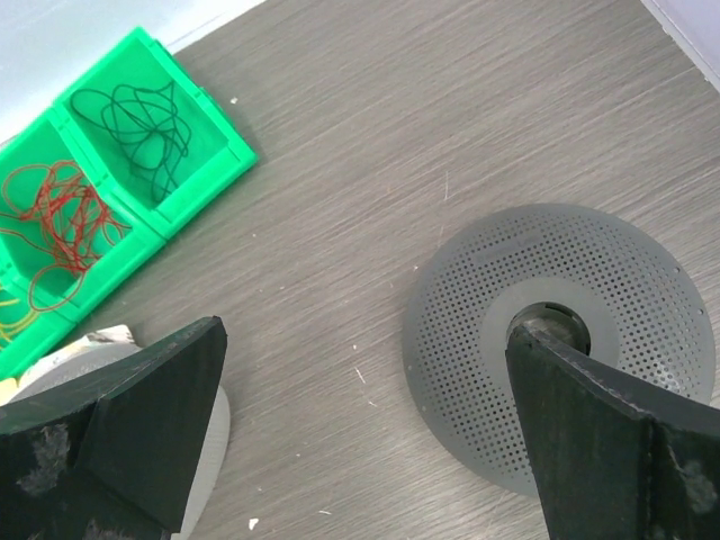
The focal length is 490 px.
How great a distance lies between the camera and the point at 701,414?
0.08 meters

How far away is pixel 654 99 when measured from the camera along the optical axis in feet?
1.36

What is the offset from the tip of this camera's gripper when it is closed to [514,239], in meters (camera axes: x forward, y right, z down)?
(0.199, 0.111, -0.042)

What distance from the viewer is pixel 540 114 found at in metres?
0.44

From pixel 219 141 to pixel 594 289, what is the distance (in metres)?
0.40

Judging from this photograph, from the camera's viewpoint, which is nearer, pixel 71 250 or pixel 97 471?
pixel 97 471

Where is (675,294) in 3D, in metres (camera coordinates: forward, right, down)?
(0.310, 0.206, 0.016)

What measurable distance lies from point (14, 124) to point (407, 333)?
0.59 m

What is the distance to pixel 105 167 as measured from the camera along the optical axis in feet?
1.49

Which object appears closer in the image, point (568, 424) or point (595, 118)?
point (568, 424)

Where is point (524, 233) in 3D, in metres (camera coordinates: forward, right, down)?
(0.347, 0.119, -0.026)

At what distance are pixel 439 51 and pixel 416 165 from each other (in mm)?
126

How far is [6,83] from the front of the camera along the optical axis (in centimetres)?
57.7

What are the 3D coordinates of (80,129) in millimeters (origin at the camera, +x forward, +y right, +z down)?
(474, -269, -135)

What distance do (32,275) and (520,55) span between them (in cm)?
50.5

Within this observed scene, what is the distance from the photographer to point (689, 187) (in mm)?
388

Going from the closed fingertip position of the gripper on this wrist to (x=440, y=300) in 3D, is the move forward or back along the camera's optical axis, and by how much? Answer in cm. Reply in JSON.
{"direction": "forward", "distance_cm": 20.1}

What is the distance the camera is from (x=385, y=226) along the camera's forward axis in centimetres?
45.1

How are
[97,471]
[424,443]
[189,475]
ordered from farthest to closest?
[424,443], [189,475], [97,471]

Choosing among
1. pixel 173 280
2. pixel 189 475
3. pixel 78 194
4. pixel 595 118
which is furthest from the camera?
pixel 78 194

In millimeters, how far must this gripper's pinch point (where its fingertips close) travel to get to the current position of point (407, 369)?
203

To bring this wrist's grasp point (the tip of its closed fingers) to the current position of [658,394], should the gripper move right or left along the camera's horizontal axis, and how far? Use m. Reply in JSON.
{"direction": "right", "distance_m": 0.055}

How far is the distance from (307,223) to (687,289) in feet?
1.04

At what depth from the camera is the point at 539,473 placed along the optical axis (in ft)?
0.39

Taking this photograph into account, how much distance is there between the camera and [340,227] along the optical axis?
1.516 feet

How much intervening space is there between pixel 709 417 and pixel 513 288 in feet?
0.89
